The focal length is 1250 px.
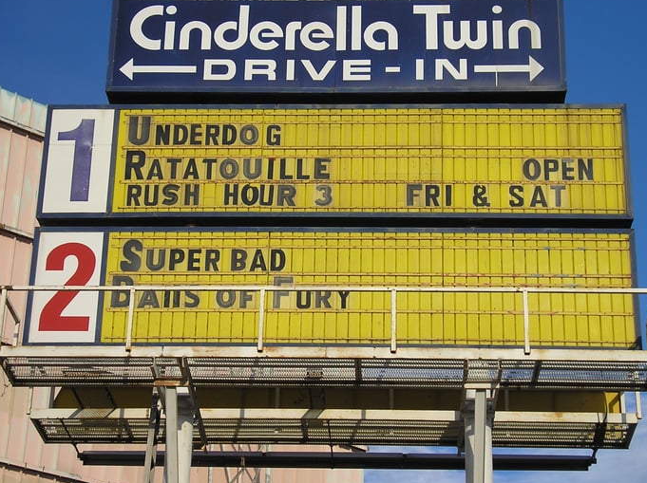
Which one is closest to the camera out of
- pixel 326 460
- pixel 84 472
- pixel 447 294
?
pixel 447 294

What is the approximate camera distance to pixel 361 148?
21786mm

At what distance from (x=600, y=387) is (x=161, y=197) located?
8078 millimetres

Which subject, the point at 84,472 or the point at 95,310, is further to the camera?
the point at 84,472

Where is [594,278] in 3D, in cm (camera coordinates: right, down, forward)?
(447, 61, 2064)

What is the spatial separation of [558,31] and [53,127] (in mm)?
9361

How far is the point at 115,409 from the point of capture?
21628mm

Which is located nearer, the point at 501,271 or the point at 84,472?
the point at 501,271

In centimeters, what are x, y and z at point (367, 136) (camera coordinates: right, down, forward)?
(77, -185, 2190)

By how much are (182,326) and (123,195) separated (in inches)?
107

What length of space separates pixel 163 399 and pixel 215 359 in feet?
4.43

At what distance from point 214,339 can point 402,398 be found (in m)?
3.61

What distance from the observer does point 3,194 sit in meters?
41.1

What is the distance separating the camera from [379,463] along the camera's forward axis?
24285 mm

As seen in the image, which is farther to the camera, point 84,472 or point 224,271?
point 84,472

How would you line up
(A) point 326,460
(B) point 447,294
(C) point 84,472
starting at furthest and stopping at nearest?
(C) point 84,472, (A) point 326,460, (B) point 447,294

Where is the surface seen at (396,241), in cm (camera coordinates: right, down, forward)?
(124, 0, 2111)

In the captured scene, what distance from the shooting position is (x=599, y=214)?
21107mm

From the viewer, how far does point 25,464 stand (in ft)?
129

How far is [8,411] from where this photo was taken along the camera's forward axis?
39542 millimetres

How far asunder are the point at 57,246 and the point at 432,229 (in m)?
6.45

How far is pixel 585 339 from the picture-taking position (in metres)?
20.3

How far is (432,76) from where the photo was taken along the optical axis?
2286 cm
